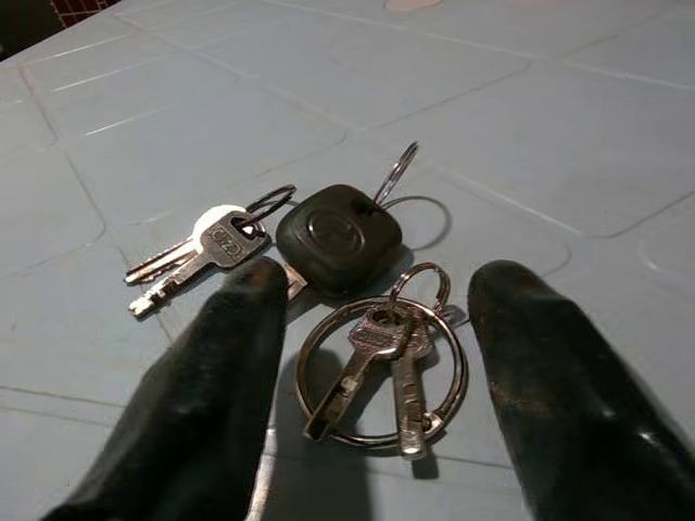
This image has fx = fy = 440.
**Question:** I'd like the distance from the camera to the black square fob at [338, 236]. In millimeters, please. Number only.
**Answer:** 126

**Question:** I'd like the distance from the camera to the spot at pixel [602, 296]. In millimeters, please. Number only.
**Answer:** 115

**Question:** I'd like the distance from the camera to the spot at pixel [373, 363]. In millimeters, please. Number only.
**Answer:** 108

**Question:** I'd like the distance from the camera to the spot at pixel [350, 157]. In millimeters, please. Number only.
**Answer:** 184

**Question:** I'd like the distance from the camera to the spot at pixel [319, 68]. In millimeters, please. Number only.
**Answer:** 267

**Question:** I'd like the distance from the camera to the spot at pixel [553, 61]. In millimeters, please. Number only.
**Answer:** 222

